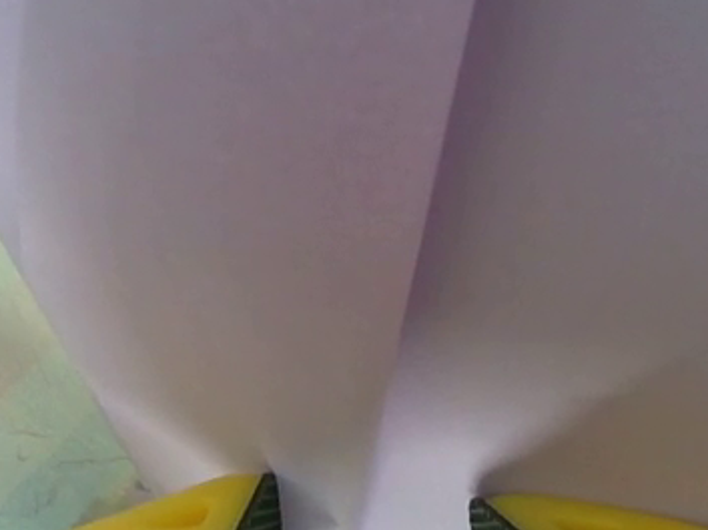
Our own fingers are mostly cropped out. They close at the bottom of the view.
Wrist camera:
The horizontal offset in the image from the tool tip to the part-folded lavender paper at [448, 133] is 0.4 centimeters right.
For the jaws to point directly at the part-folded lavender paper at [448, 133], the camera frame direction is up.
